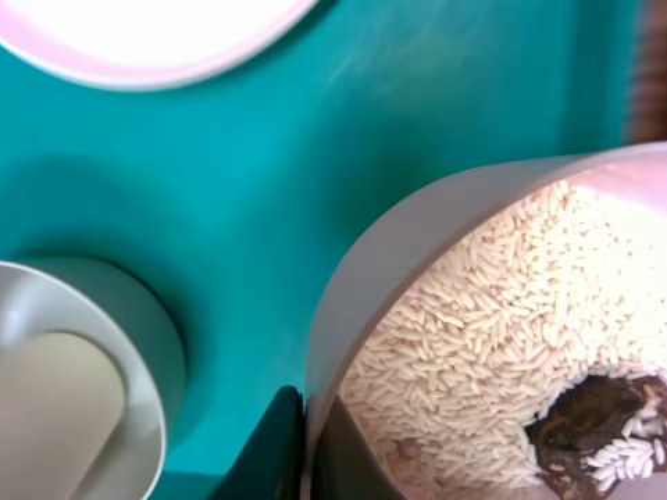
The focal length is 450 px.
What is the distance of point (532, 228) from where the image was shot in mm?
115

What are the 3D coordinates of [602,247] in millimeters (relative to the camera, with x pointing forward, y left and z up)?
(117, -67, 1)

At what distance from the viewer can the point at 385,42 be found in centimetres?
16.8

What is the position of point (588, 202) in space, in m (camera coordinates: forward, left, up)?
(0.113, -0.062, 0.012)

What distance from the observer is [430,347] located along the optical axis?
0.391 feet

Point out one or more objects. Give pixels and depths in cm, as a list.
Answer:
- small white bowl [519, 279]: 11.9 cm
- white plate [131, 29]: 16.8 cm

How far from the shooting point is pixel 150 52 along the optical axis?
167 millimetres

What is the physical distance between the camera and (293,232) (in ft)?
0.624

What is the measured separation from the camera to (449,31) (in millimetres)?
166

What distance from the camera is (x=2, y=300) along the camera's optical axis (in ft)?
0.641

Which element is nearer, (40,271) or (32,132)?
(40,271)

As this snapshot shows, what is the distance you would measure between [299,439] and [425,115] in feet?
0.441

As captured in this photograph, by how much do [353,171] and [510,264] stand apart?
0.266ft

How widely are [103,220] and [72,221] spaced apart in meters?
0.016

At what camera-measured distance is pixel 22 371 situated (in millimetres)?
168

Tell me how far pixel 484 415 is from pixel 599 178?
0.067 metres

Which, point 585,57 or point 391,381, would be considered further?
point 585,57

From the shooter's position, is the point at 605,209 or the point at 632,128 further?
the point at 632,128
